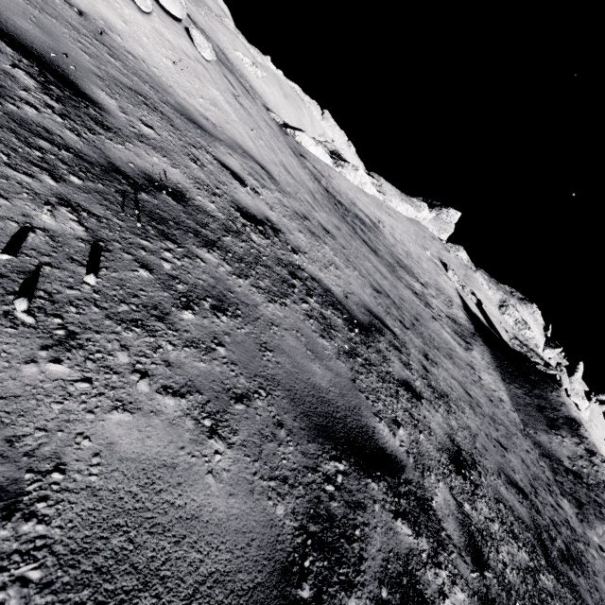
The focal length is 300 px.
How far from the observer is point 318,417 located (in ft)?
6.73

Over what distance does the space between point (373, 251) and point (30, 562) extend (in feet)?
54.0

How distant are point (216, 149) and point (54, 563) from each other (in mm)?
4976

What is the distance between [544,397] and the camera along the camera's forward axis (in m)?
20.6

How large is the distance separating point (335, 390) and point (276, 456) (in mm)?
1051

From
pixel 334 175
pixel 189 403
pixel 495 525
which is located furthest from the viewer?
pixel 334 175

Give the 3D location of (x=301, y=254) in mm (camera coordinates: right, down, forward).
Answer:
(-22, -745, 4719)

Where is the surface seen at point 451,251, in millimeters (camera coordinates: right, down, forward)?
(21672, -7361, 44031)

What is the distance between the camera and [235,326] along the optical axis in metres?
2.08

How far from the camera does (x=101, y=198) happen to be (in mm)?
1954

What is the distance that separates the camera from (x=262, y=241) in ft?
12.6

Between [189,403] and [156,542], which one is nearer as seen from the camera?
[156,542]

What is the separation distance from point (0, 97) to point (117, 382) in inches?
83.1

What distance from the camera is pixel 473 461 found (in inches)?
175

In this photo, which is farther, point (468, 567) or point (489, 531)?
point (489, 531)

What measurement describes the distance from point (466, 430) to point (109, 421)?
6119 millimetres

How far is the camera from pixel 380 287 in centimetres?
958

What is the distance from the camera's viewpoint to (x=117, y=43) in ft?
15.4

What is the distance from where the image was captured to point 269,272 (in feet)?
10.8

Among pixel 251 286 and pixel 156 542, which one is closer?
pixel 156 542

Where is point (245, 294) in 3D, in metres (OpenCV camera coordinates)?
(-0.48, -0.07, 2.51)

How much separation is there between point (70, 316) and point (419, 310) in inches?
583

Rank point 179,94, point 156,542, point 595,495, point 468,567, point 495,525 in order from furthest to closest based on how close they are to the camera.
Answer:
point 595,495 → point 179,94 → point 495,525 → point 468,567 → point 156,542
